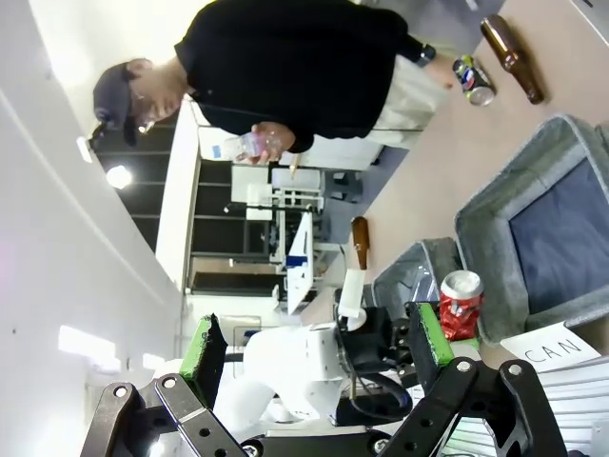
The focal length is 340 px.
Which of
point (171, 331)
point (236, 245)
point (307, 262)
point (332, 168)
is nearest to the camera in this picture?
point (307, 262)

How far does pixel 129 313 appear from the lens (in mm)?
3251

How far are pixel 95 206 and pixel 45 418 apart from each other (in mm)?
1762

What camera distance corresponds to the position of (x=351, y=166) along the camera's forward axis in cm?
338.6

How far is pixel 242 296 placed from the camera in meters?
5.80

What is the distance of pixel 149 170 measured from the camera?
5546 mm

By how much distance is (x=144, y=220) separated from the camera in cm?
529.1

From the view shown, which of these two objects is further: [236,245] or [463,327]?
[236,245]

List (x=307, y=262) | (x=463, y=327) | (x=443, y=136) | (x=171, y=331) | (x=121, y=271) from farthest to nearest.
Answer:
(x=171, y=331), (x=121, y=271), (x=307, y=262), (x=443, y=136), (x=463, y=327)

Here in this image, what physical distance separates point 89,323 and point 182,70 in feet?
7.71

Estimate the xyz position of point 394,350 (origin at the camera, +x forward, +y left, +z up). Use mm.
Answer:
(418, -115, -148)

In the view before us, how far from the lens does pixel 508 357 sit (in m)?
0.50

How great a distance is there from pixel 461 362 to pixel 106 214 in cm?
329.3

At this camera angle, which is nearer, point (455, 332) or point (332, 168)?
point (455, 332)

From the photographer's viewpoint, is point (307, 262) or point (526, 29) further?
point (307, 262)

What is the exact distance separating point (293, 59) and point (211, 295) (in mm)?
5371

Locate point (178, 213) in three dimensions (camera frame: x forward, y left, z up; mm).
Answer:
(5446, 2066, 350)

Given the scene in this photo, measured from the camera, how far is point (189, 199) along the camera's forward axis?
18.264 ft

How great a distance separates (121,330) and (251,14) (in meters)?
3.17

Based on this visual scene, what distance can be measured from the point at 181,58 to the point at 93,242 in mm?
2333

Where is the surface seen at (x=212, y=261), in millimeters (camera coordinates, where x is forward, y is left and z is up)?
(5603, 1516, -432)

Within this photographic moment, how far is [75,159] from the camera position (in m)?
2.18

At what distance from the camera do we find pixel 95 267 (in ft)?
8.33
